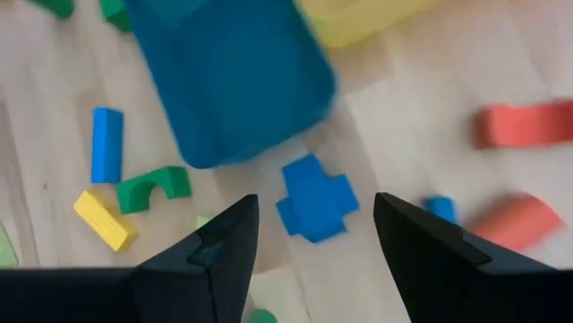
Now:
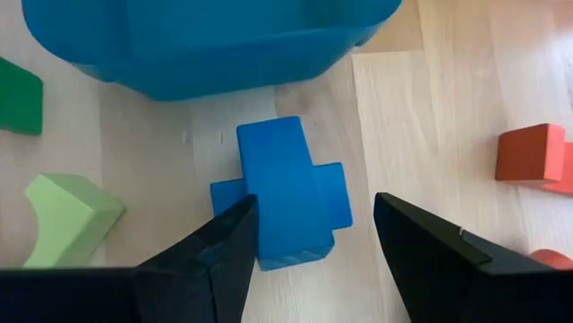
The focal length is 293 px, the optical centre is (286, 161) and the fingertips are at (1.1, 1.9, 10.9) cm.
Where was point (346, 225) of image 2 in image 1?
[353, 209]
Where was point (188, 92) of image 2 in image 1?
[253, 155]
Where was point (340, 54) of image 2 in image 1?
[327, 108]
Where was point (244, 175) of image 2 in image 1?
[289, 195]
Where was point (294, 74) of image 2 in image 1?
[307, 124]
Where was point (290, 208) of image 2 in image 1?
[313, 209]
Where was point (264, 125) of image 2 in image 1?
[296, 164]
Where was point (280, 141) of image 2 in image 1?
[306, 171]
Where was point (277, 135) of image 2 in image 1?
[304, 168]
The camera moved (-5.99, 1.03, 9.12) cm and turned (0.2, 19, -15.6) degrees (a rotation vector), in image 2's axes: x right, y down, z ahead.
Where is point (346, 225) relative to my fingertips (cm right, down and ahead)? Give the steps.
Match in image 1: (353, 209)
Lens distortion: small
Corrected for the turn = (353, 209) rotated by (-0.2, -19, 15.6) degrees = (240, 212)
Disparity in x = 240 - 346 = -106 px
Pixels from centre = 240 - 286 = -46 px
Depth = (focal length × move right - pixels from centre × move ahead) / disparity = (293 × (-5.99) - (-46) × 9.12) / (-106) = (-1755.07 - (-419.52)) / (-106) = -1335.55 / (-106) = 12.6 cm
Right of the camera = (x - centre x) × depth / focal length = (346 - 286) × 12.6 / 293 = 2.6 cm
Down from the camera = (y - centre y) × depth / focal length = (225 - 161) × 12.6 / 293 = 2.8 cm
Offset = (right, down, depth) - fingertips = (2.6, 2.8, 12.6) - (1.1, 1.9, 10.9) = (1.5, 0.9, 1.7) cm
Would closing now pinch that exact spot? maybe
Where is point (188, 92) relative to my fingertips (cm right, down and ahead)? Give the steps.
Match in image 1: (253, 155)
Lens distortion: small
Corrected for the turn = (253, 155) rotated by (-0.2, -19, 15.6) degrees = (151, 132)
Disparity in y = 132 - 92 = 40 px
Pixels from centre = 132 - 161 = -29 px
Depth = (focal length × move down - pixels from centre × move ahead) / disparity = (293 × 1.03 - (-29) × 9.12) / 40 = (301.79 - (-264.48)) / 40 = 566.27 / 40 = 14.2 cm
Right of the camera = (x - centre x) × depth / focal length = (188 - 286) × 14.2 / 293 = -4.7 cm
Down from the camera = (y - centre y) × depth / focal length = (92 - 161) × 14.2 / 293 = -3.3 cm
Offset = (right, down, depth) - fingertips = (-4.7, -3.3, 14.2) - (1.1, 1.9, 10.9) = (-5.8, -5.2, 3.3) cm
Would closing now pinch that exact spot? no
